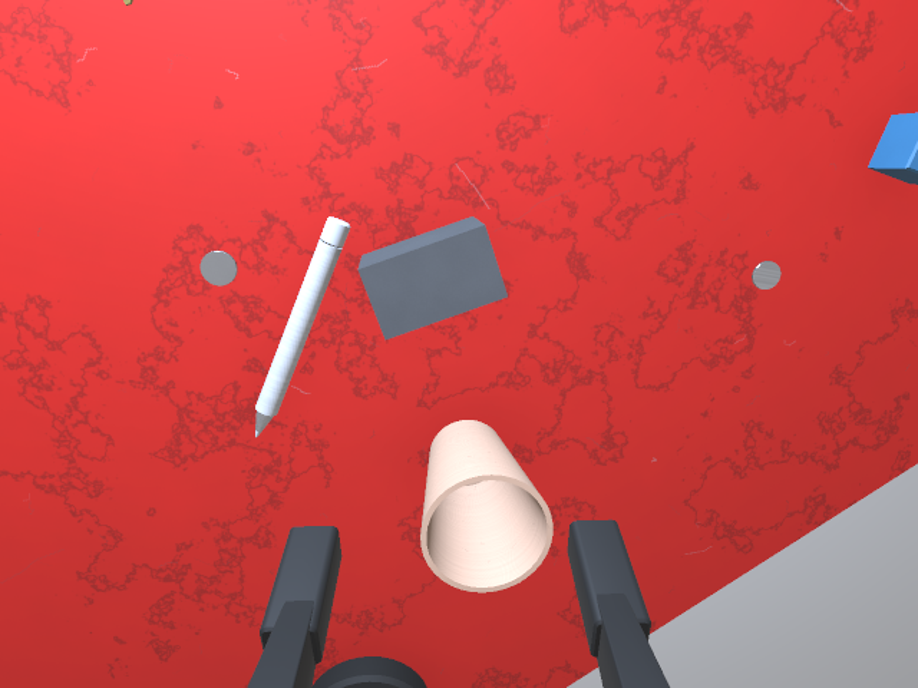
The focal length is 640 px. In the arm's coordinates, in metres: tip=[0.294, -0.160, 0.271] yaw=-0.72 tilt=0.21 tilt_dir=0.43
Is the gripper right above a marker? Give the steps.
Marker: pixel (300, 320)
Spot straight below the gripper: (416, 312)
Offset right in the image ≈ -0.065 m
Offset up in the image ≈ -0.011 m
Image right, in the arm's axes = (cos(yaw), sin(yaw)) = (cos(-0.72), sin(-0.72)) = (0.752, -0.659)
Image up, in the arm's axes = (-sin(yaw), cos(yaw)) = (0.659, 0.752)
Move = offset right × image right + offset up × image up = -0.065 × (0.752, -0.659) + (-0.011) × (0.659, 0.752) = (-0.056, 0.035) m
Target = tip + move = (0.294, -0.160) + (-0.056, 0.035) = (0.238, -0.125) m
Distance to move = √((-0.056)² + 0.035²) = 0.066 m
Lined up (within 0.02 m)? 0.066 ≥ 0.02, so no
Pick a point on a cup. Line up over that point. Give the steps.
Cup: pixel (481, 515)
Spot straight below the gripper: (416, 312)
Offset right in the image ≈ 0.035 m
Offset up in the image ≈ -0.132 m
Image right, in the arm's axes = (cos(yaw), sin(yaw)) = (cos(-0.72), sin(-0.72)) = (0.752, -0.659)
Image up, in the arm's axes = (-sin(yaw), cos(yaw)) = (0.659, 0.752)
Move = offset right × image right + offset up × image up = 0.035 × (0.752, -0.659) + (-0.132) × (0.659, 0.752) = (-0.061, -0.122) m
Target = tip + move = (0.294, -0.160) + (-0.061, -0.122) = (0.233, -0.282) m
Distance to move = √((-0.061)² + (-0.122)²) = 0.136 m
Already lined up (within 0.02 m)? 0.136 ≥ 0.02, so no
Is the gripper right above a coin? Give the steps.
Coin: pixel (218, 268)
Spot straight below the gripper: (416, 312)
Offset right in the image ≈ -0.111 m
Offset up in the image ≈ 0.019 m
Image right, in the arm's axes = (cos(yaw), sin(yaw)) = (cos(-0.72), sin(-0.72)) = (0.752, -0.659)
Image up, in the arm's axes = (-sin(yaw), cos(yaw)) = (0.659, 0.752)
Move = offset right × image right + offset up × image up = -0.111 × (0.752, -0.659) + 0.019 × (0.659, 0.752) = (-0.071, 0.087) m
Target = tip + move = (0.294, -0.160) + (-0.071, 0.087) = (0.223, -0.073) m
Distance to move = √((-0.071)² + 0.087²) = 0.112 m
Lined up (within 0.02 m)? 0.112 ≥ 0.02, so no
